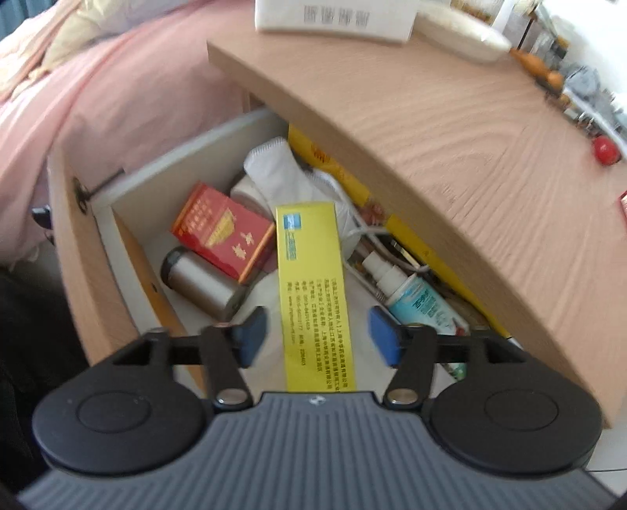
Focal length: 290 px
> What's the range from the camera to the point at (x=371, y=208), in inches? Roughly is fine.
It's roughly 10 inches from the lens.
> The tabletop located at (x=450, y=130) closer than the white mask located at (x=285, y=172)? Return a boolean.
true
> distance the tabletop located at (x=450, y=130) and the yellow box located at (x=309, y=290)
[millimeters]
Best guess: 128 millimeters.
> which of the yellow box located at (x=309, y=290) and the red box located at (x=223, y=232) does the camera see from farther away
The red box sits farther back.
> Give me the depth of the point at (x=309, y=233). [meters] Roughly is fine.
It's 0.19 meters away.
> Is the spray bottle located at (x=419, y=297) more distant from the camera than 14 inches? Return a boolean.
false
